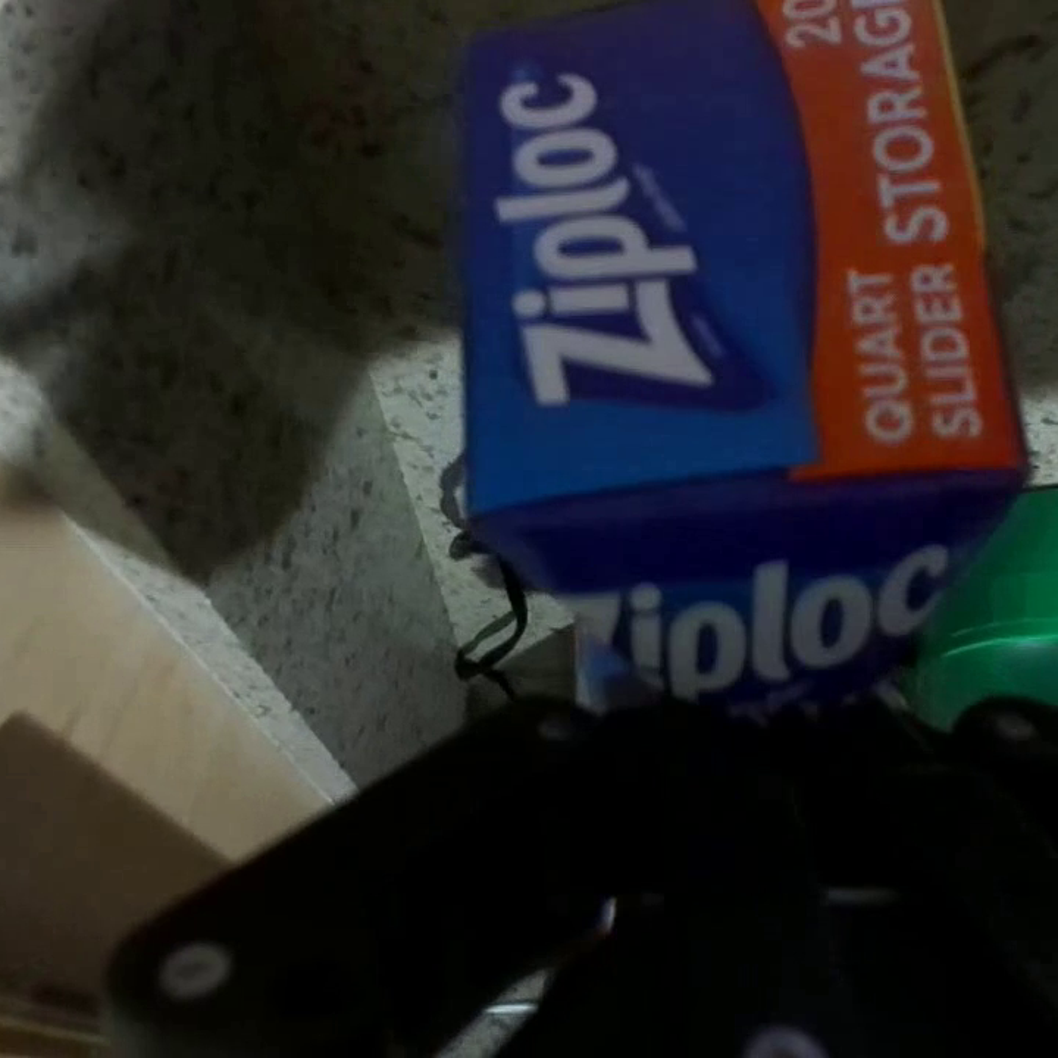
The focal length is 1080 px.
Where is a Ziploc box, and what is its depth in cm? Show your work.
Position in the image: (751, 460)
Edges: (466, 358), (1000, 347)
Size in pixels = √((1000 - 466)² + (358 - 347)²) = 534 px
Physical size ≈ 4.7 cm
Depth = focal length × physical size / size in pixels = 1080 × 4.7 / 534 = 9.5 cm
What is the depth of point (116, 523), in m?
0.216
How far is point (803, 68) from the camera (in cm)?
10.6
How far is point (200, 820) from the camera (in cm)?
30.8
